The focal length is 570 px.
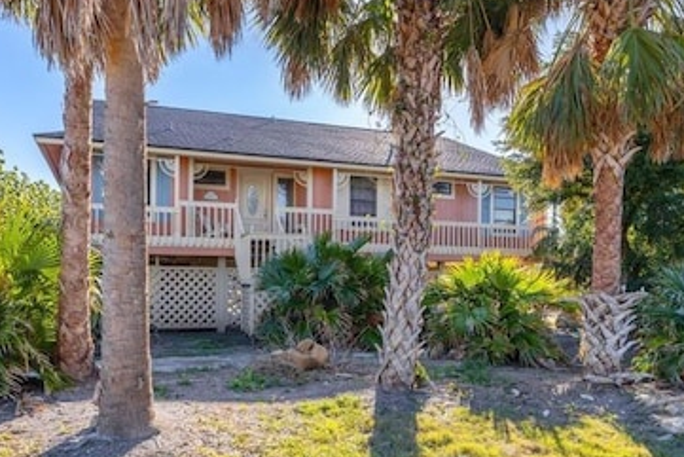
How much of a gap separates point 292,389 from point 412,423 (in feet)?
6.51

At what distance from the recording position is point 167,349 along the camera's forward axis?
11.2 metres

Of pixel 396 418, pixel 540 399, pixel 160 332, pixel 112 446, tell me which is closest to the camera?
pixel 112 446

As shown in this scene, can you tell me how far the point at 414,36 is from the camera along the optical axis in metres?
7.18

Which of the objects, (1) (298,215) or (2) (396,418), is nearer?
(2) (396,418)

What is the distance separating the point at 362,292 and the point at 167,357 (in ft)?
12.8

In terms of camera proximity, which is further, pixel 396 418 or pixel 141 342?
pixel 396 418

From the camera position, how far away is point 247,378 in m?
7.66

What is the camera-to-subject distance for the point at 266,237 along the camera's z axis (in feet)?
46.0

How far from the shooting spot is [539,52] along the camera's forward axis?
8.74 m

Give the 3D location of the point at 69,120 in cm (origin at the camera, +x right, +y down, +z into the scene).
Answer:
(-333, -129, 701)

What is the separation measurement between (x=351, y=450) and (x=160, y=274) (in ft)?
35.0

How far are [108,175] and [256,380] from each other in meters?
3.78

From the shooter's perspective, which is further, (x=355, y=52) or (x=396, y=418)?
(x=355, y=52)

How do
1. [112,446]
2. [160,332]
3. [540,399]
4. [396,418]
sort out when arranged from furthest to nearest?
1. [160,332]
2. [540,399]
3. [396,418]
4. [112,446]

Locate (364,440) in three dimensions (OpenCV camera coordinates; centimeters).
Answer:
(21, 202, 525)

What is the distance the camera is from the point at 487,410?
641 cm

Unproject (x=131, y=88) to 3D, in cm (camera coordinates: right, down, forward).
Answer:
(-184, -120, 506)

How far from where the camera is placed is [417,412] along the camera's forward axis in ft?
20.4

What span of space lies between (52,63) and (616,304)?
7.80 metres

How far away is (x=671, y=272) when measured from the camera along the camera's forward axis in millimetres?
8633

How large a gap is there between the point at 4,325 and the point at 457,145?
18.2m

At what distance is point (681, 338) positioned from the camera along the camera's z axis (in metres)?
7.85
